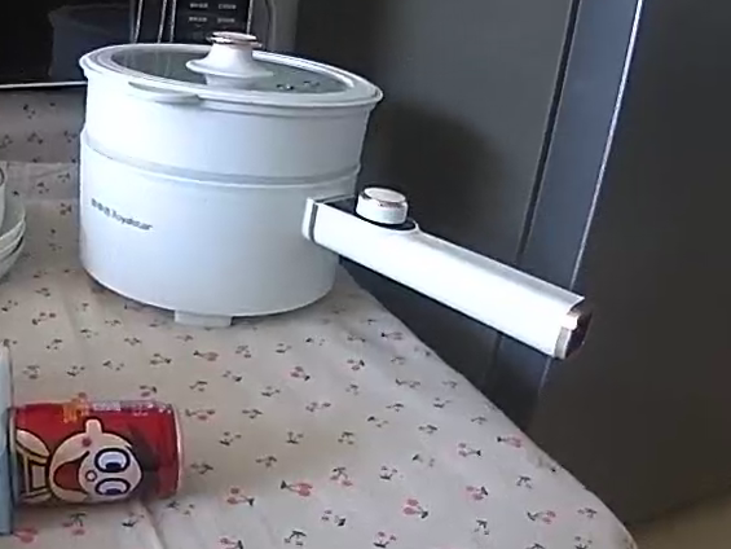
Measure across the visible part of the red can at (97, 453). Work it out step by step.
Real size ≈ 5.0 cm
Opposite edges: (96, 402), (98, 502)
Size in the image = sqrt((98 - 96)^2 + (502 - 402)^2) = 100 px
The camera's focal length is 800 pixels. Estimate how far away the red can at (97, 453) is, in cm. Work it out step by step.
Depth = focal length * real size / size in the image = 800 * 5.0 / 100 = 40.0 cm
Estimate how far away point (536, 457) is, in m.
0.491
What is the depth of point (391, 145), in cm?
83.3
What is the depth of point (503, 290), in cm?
48.2
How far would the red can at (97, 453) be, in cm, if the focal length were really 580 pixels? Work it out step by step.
Depth = focal length * real size / size in the image = 580 * 5.0 / 100 = 29.0 cm
